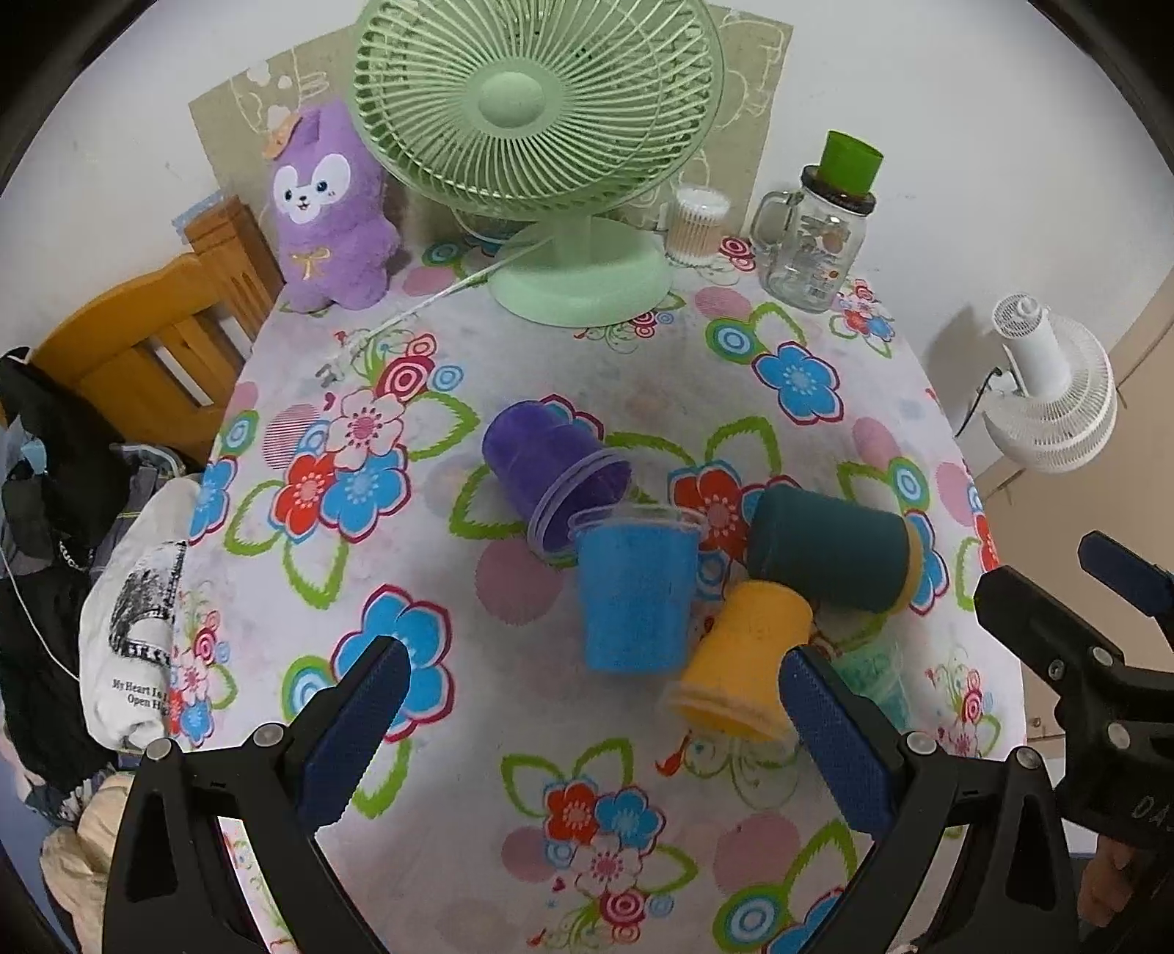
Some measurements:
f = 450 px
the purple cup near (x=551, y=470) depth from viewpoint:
231 mm
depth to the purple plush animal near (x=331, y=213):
286 mm
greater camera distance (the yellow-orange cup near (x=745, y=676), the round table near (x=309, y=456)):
the round table
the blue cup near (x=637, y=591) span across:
61 mm
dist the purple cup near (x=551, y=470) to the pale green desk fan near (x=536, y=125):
190 mm
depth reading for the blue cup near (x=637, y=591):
215 mm
